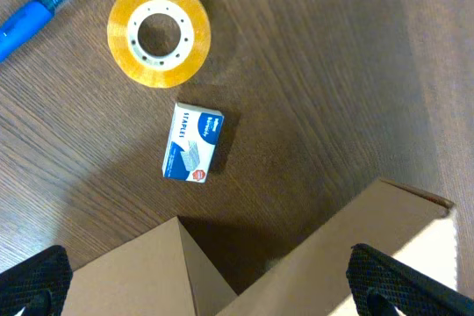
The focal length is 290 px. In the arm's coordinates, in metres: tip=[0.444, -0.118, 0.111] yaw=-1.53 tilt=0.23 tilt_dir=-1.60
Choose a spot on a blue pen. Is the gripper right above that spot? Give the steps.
Blue pen: pixel (33, 16)
Spot straight below the gripper: (175, 137)
Offset right in the image ≈ -0.070 m
Offset up in the image ≈ 0.072 m
Image right, in the arm's axes = (cos(yaw), sin(yaw)) = (cos(-1.53), sin(-1.53)) = (0.041, -0.999)
Image up, in the arm's axes = (-sin(yaw), cos(yaw)) = (0.999, 0.041)
Move = offset right * image right + offset up * image up = -0.070 * (0.041, -0.999) + 0.072 * (0.999, 0.041) = (0.069, 0.073) m
Target = tip + move = (0.444, -0.118) + (0.069, 0.073) = (0.513, -0.045) m
Distance to move = sqrt(0.069^2 + 0.073^2) = 0.100 m
Lined up (within 0.02 m)? 0.100 >= 0.02, so no
